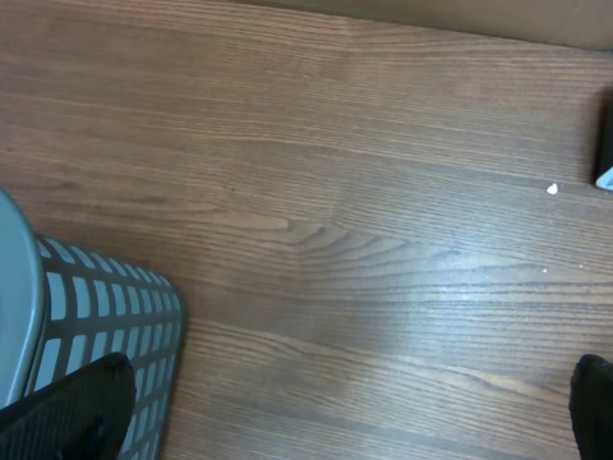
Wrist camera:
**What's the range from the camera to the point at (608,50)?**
44.0 centimetres

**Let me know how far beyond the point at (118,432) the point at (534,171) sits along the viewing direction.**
34.1 centimetres

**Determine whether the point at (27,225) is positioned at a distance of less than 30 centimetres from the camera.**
yes

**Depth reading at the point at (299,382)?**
43.6 centimetres

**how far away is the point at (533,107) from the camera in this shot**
44.4 centimetres

